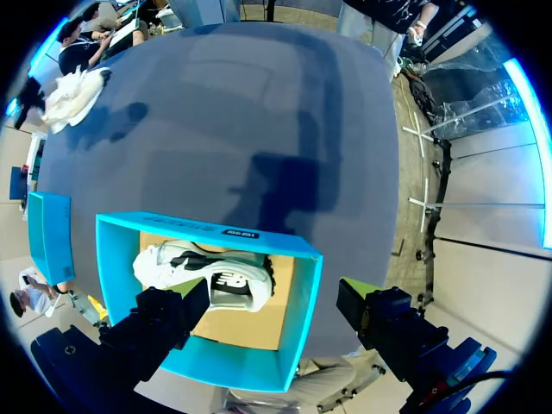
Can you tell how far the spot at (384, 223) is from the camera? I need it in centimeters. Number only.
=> 36.7
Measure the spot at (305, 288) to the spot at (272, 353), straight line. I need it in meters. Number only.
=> 0.257
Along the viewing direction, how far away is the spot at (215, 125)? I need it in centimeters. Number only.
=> 34.7
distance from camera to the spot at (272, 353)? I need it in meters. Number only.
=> 0.342
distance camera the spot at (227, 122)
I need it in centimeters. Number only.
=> 34.8
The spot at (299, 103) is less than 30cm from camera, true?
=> No.
